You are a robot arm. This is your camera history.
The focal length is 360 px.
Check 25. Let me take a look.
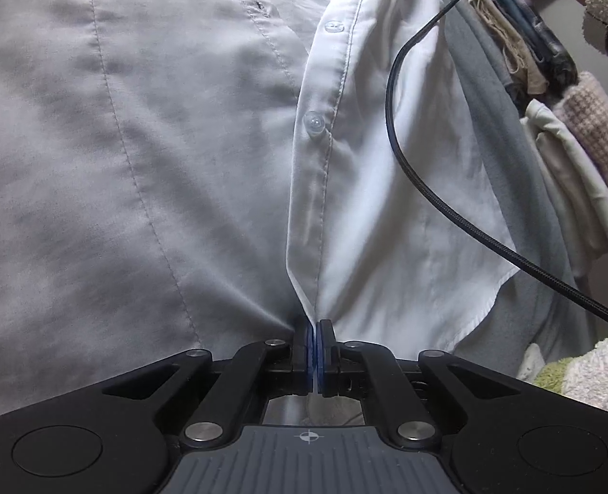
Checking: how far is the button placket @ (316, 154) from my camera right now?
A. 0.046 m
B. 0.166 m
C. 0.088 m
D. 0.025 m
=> B
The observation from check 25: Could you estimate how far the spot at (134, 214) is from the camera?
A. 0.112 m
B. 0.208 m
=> A
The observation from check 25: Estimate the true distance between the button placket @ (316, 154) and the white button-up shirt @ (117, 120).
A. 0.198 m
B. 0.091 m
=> B
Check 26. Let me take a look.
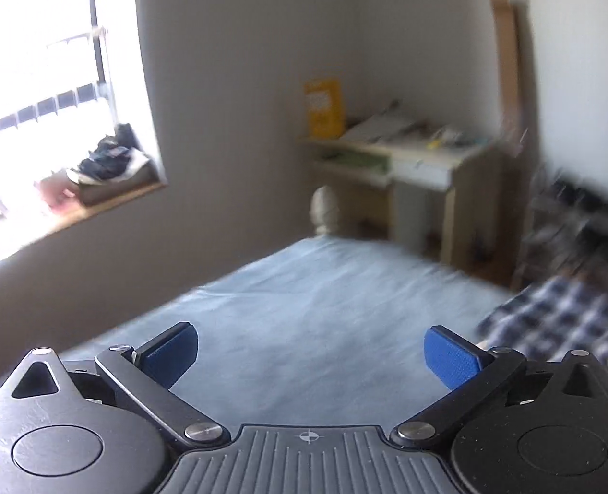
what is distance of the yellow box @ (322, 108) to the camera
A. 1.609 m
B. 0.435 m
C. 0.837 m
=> A
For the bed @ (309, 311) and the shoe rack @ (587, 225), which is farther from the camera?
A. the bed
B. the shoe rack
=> B
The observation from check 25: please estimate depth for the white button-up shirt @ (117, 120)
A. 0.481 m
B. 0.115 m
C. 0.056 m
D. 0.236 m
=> B
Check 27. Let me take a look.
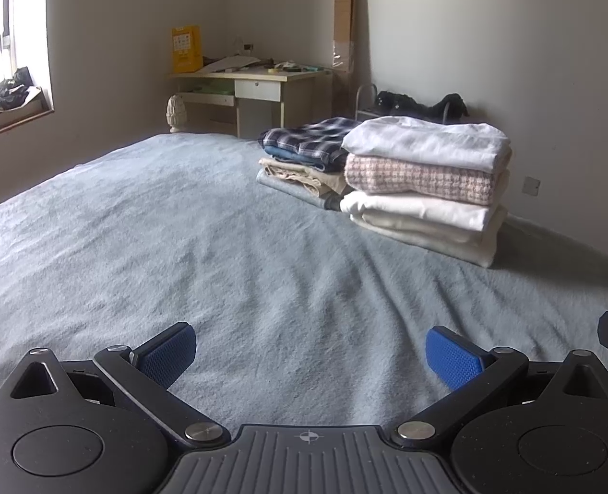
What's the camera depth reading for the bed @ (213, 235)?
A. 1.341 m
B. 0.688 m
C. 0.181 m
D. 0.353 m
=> B
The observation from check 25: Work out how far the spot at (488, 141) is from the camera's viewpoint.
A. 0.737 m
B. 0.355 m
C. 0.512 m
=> B
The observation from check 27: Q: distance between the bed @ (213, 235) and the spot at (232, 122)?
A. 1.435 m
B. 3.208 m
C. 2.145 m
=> A
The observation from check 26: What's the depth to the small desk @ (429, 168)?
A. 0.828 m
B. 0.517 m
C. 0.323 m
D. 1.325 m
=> D
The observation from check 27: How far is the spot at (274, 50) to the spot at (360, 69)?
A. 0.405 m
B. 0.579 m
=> B
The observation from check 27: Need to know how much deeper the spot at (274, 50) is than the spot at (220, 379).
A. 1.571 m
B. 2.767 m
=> A
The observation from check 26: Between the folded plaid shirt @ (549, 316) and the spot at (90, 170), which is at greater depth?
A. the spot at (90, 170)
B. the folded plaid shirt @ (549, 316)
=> A
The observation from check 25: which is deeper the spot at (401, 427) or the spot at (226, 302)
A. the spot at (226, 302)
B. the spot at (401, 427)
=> A
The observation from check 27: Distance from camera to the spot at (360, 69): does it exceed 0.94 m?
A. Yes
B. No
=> A
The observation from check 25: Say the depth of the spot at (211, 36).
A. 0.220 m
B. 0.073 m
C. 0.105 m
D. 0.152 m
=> D
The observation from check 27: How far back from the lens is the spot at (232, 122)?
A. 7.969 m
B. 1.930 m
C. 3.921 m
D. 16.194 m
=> B
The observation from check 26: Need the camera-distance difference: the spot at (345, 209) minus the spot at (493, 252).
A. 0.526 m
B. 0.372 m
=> B
